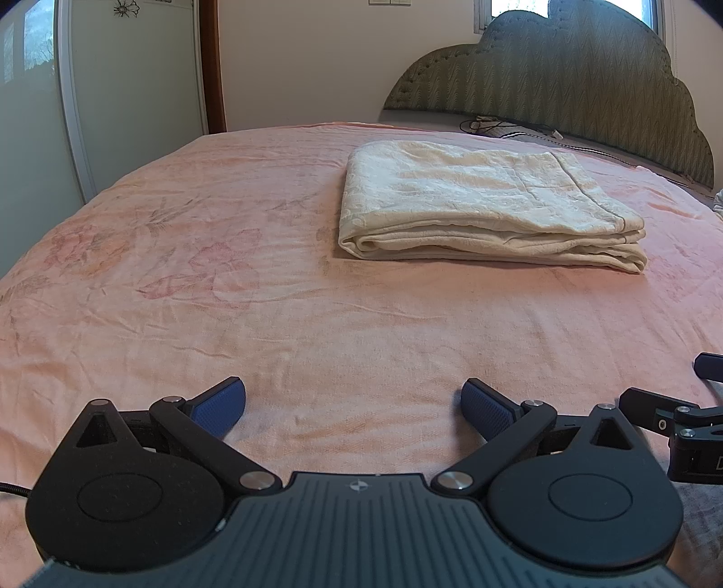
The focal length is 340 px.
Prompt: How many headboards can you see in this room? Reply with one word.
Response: One

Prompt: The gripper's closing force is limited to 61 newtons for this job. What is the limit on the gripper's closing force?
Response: The gripper's closing force is limited to 61 newtons.

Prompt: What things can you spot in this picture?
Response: I can see a bed with a pinkish sheet, a folded cream cloth, a scalloped headboard, part of a window, frosted sliding panels and a black gripper.

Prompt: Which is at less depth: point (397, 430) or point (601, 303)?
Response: point (397, 430)

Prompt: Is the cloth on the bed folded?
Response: Yes, the cloth on the bed is folded.

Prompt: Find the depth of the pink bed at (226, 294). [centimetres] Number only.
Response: 20

